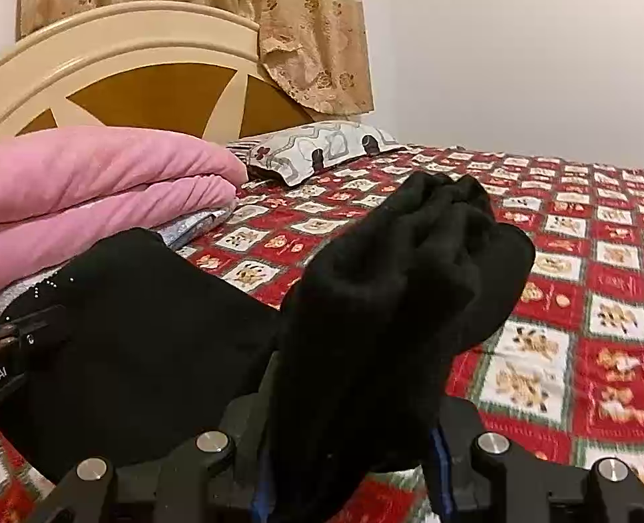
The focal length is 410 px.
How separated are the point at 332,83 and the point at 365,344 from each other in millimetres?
1616

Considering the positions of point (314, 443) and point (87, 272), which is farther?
point (87, 272)

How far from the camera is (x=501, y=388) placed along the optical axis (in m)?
0.314

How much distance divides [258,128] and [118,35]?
597 millimetres

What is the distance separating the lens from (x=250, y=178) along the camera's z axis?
1.064 metres

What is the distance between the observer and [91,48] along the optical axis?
78.9cm

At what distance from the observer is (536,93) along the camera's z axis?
1758mm

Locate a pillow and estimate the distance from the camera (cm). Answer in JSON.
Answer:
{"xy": [318, 146], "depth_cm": 107.8}

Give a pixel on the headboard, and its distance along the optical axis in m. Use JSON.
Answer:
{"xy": [131, 46], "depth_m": 0.878}

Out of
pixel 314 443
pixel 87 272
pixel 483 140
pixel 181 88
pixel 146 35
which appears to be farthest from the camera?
pixel 483 140

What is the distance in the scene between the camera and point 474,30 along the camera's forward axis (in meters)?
1.793

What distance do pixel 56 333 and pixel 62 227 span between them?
0.430m

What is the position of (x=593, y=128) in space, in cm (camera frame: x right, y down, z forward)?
(135.7, -67.2, 165.8)

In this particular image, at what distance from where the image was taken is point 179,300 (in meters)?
0.220

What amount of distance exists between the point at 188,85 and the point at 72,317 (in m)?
1.057

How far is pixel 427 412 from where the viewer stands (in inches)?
3.00

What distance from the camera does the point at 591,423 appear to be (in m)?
0.261

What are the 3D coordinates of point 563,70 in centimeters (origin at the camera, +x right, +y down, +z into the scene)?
(120.2, -96.5, 163.6)

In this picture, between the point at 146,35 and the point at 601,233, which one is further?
the point at 146,35
